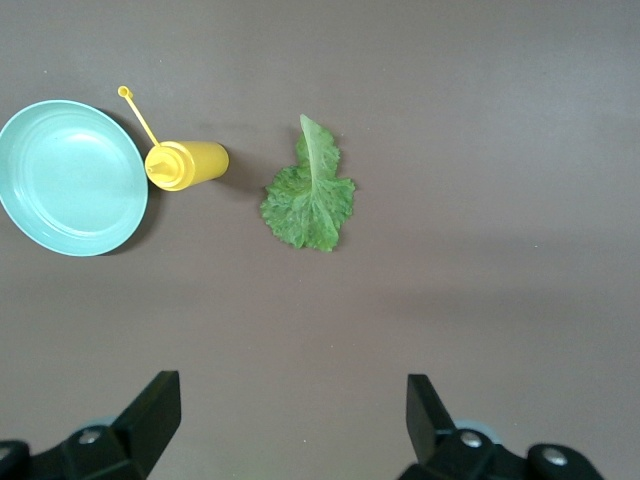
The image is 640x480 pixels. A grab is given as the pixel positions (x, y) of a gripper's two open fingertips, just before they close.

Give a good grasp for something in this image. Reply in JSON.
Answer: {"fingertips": [[130, 181], [200, 139]]}

